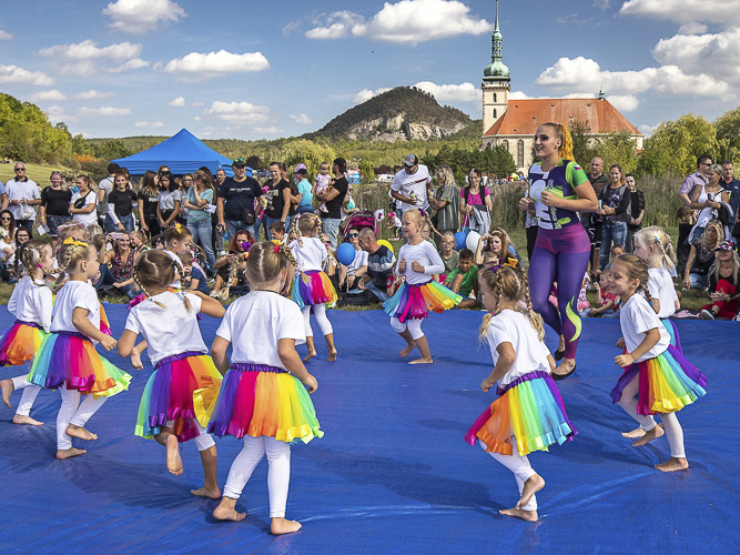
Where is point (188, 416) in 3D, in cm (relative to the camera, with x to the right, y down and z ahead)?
(-79, 60, 325)

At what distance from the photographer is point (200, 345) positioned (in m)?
3.44

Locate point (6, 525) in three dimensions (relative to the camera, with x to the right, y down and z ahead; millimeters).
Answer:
(-1466, 999, 3032)

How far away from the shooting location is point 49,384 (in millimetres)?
3986

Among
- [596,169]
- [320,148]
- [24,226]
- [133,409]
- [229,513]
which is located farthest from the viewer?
[320,148]

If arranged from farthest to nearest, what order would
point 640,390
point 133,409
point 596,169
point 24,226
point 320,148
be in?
point 320,148 → point 24,226 → point 596,169 → point 133,409 → point 640,390

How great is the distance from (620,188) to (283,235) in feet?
14.5

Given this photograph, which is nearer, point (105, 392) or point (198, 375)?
point (198, 375)

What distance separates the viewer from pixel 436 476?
11.6ft

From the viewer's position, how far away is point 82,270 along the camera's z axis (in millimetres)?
4072

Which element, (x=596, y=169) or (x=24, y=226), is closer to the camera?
(x=596, y=169)

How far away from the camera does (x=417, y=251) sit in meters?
5.87

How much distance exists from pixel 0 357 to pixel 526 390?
3.30 meters

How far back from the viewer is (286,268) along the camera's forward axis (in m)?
3.22

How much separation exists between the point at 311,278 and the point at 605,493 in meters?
3.29

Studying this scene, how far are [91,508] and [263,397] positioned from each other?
3.14 ft

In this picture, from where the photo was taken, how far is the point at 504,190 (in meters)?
18.8

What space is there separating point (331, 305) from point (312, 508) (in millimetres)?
5713

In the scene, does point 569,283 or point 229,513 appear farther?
point 569,283

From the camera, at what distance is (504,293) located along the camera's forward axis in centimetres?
314

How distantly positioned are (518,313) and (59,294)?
2500mm

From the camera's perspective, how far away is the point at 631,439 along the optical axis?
403cm

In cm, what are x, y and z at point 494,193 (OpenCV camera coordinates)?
(311, -210, 1870)
